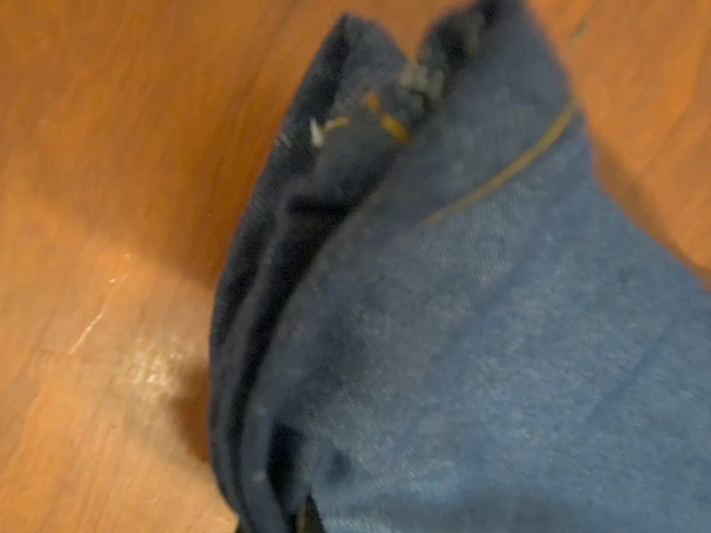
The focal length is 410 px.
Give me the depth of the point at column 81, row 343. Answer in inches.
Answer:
4.4 inches
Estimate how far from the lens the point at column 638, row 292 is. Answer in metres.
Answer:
0.151 metres
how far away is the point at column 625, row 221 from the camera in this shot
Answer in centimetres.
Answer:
14.7 centimetres
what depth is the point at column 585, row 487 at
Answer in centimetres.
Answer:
14.9 centimetres
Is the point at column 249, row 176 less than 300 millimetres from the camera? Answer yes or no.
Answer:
yes
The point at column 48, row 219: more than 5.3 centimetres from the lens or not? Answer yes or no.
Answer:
yes
